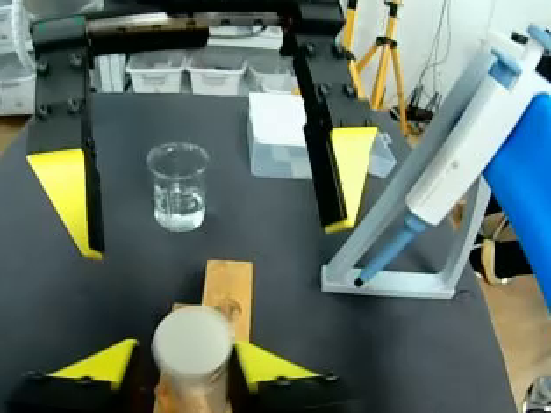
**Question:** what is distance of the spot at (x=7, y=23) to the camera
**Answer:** 138.0 cm

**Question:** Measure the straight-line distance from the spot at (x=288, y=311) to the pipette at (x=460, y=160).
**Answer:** 22.4 cm

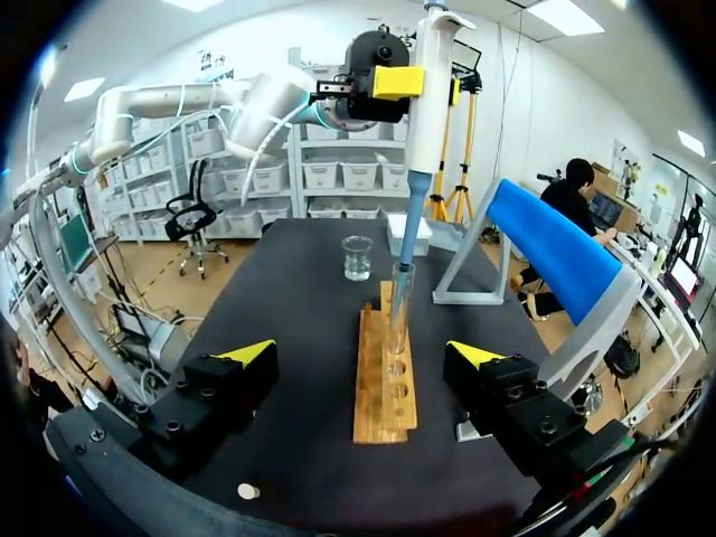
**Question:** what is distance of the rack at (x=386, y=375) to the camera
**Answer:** 24.3 cm

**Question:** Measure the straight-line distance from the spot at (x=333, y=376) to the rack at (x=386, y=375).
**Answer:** 11.8 cm

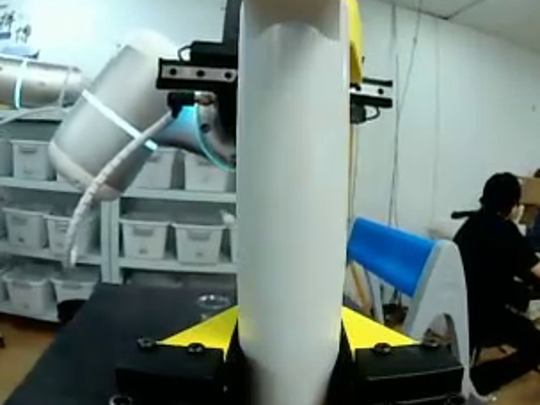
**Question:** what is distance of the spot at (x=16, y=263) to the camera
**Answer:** 217.8 cm

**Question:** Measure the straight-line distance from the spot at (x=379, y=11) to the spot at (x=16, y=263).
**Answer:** 344.7 cm

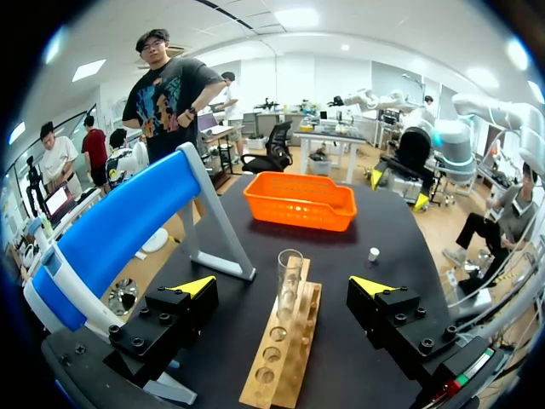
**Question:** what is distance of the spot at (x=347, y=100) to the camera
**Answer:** 136.9 cm

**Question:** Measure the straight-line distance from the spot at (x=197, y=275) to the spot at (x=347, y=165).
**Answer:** 312.7 cm

